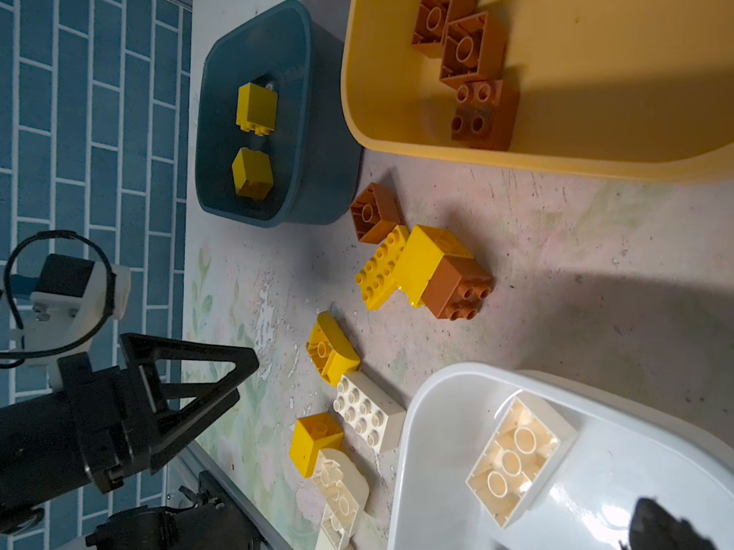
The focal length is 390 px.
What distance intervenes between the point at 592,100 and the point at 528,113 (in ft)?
0.121

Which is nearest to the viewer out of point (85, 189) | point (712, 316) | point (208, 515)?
point (712, 316)

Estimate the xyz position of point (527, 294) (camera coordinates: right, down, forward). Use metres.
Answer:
(0.096, 0.011, 0.222)

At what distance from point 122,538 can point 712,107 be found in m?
0.615

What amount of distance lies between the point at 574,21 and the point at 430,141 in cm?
10.7

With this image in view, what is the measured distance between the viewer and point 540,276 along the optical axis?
0.709ft

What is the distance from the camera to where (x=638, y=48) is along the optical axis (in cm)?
17.9

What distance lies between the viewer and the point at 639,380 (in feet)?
0.561

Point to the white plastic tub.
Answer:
(399,464)

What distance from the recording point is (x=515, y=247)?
9.08 inches

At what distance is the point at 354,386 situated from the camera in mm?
323

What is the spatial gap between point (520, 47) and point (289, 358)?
354 mm

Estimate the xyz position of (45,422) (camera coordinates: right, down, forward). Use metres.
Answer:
(-0.167, 0.074, 0.236)

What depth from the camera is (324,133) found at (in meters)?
0.320

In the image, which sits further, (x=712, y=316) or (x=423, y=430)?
(x=423, y=430)

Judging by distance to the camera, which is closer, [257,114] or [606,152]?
[606,152]

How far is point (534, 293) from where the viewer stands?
219 millimetres

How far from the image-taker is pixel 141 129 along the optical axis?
782 millimetres
